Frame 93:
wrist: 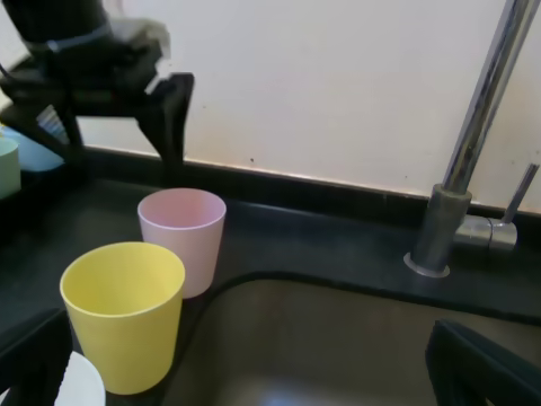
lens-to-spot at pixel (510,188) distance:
48.4 cm
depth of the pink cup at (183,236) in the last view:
29.3 cm
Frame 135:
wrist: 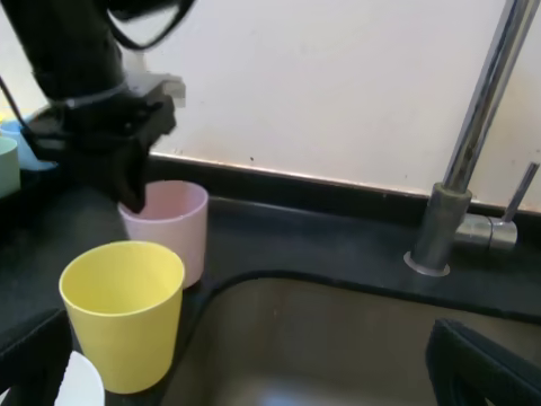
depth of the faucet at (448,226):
38.5 cm
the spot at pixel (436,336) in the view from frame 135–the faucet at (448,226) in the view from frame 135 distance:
32.1 cm
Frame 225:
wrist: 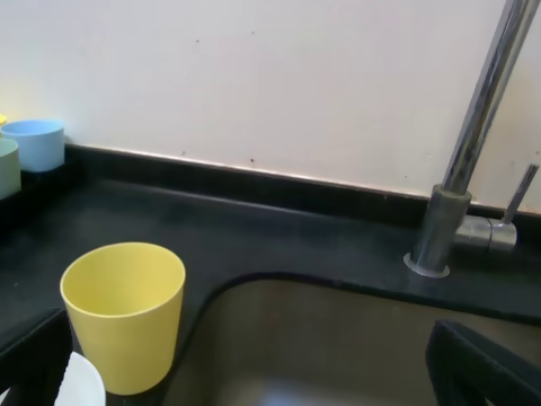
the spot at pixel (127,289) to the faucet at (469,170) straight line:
32.9 cm
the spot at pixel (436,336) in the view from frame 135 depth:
9.6 cm
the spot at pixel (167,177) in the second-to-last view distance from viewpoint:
51.8 cm
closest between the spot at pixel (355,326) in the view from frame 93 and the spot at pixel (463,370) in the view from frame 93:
the spot at pixel (463,370) in the view from frame 93
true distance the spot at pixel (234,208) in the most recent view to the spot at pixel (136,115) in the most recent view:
18.9 cm
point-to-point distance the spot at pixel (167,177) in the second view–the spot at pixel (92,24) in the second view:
31.4 cm
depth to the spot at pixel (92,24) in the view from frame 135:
21.4 cm
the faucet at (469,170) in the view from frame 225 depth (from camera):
36.7 cm
